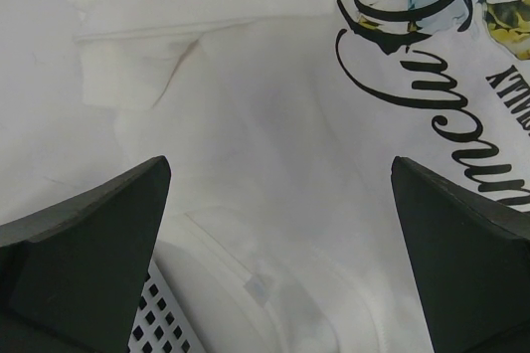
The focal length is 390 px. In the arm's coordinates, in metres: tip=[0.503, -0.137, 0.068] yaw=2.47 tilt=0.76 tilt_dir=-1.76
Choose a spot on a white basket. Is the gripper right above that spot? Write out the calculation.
White basket: at (162, 329)
Where the gripper would land: (319, 136)
Offset right in the picture ≈ -0.091 m
Offset up in the picture ≈ -0.126 m
Picture right, in the arm's axes = (cos(yaw), sin(yaw)) = (cos(2.47), sin(2.47)) = (-0.783, 0.622)
Picture up, in the arm's axes = (-sin(yaw), cos(yaw)) = (-0.622, -0.783)
Move = offset right × picture right + offset up × picture up = -0.091 × (-0.783, 0.622) + (-0.126) × (-0.622, -0.783) = (0.150, 0.042) m
Target = tip + move = (0.503, -0.137) + (0.150, 0.042) = (0.653, -0.095) m
Distance to move = √(0.150² + 0.042²) = 0.156 m
Lined up (within 0.02 m)? 0.156 ≥ 0.02, so no
